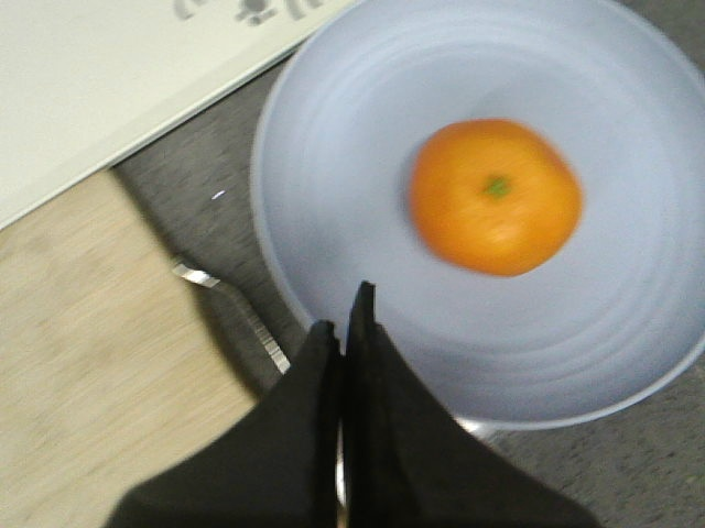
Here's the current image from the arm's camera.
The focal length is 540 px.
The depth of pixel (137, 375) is 10 inches.
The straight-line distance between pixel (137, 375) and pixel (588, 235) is 9 inches.
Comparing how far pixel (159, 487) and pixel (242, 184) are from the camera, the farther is pixel (242, 184).
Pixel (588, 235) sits 11 inches from the camera.
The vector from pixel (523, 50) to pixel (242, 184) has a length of 7 inches.
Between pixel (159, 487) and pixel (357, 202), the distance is 9 inches.
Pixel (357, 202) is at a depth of 11 inches.
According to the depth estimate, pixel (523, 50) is 11 inches from the camera.
